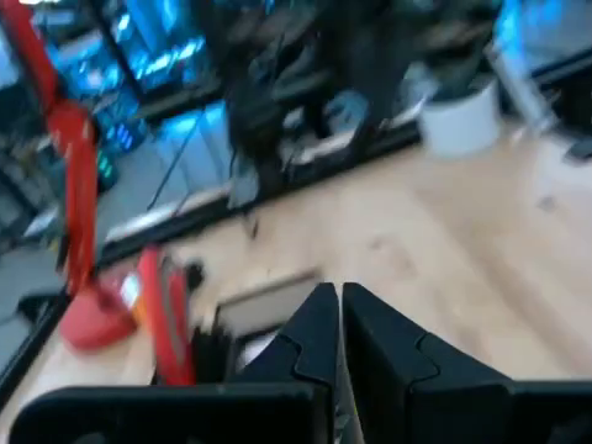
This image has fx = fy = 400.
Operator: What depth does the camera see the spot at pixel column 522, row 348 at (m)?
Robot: 0.276m.
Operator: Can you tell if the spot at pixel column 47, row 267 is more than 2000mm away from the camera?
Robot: Yes.
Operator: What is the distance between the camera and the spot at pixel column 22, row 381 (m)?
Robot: 0.480m.
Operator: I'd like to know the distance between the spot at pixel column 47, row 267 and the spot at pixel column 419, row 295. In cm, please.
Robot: 362.3cm.
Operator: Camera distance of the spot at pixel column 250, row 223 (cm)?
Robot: 59.8cm.
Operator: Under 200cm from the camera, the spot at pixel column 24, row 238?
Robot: No.
